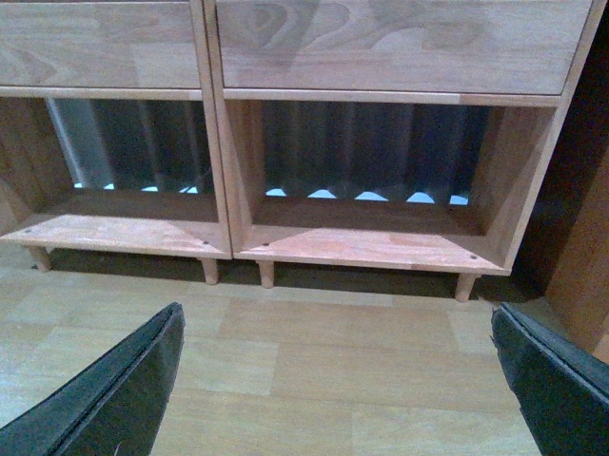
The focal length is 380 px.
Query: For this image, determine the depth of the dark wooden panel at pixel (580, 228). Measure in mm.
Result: approx. 750 millimeters
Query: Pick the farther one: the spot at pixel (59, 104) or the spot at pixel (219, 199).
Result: the spot at pixel (59, 104)
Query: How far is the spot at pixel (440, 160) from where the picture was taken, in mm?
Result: approx. 989 millimeters
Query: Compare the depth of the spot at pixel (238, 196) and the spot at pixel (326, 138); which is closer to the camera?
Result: the spot at pixel (238, 196)
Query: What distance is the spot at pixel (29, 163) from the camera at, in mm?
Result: approx. 953 millimeters
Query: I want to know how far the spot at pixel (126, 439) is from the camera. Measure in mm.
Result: approx. 75 millimeters
